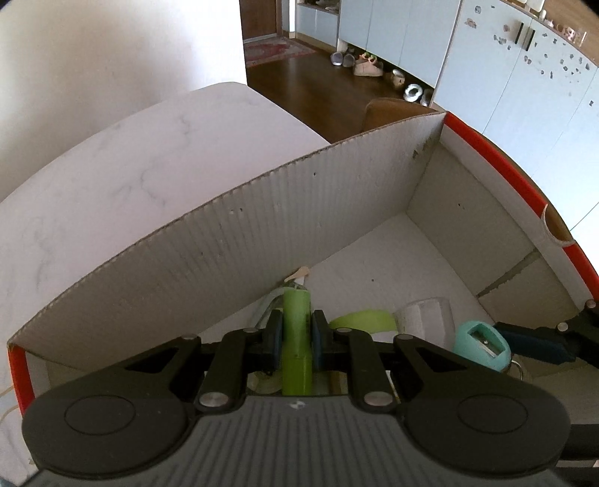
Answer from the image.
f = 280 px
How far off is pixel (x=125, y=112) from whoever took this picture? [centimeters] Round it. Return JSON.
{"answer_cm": 78}
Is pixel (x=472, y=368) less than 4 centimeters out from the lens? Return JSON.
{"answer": false}
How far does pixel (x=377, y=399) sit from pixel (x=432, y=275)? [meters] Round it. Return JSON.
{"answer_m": 0.17}
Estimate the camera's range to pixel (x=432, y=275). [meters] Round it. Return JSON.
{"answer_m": 0.20}
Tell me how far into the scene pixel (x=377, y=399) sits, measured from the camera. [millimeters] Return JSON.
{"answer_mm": 56}
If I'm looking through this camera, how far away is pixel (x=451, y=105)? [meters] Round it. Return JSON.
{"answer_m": 1.36}
